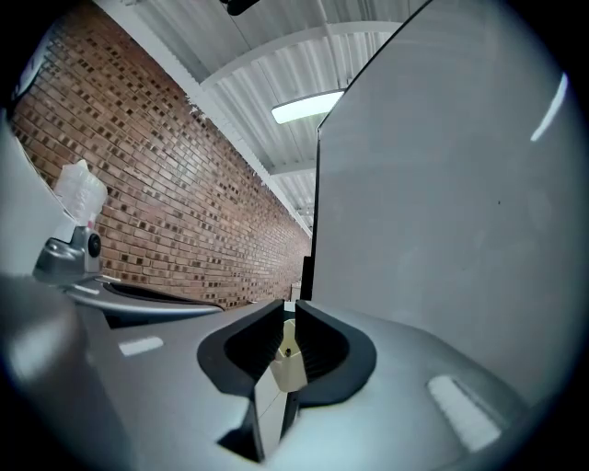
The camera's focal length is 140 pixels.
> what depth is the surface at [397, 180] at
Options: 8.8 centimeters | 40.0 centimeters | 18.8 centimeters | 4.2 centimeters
18.8 centimeters
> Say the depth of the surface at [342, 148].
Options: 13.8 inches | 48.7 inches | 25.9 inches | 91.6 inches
13.8 inches
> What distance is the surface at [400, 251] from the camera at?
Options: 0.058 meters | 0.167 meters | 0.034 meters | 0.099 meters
0.167 meters
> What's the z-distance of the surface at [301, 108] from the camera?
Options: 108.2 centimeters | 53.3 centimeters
108.2 centimeters
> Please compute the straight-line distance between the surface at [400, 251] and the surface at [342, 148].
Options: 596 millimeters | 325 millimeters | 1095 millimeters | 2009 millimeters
325 millimeters
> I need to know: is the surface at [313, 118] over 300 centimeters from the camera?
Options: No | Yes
No
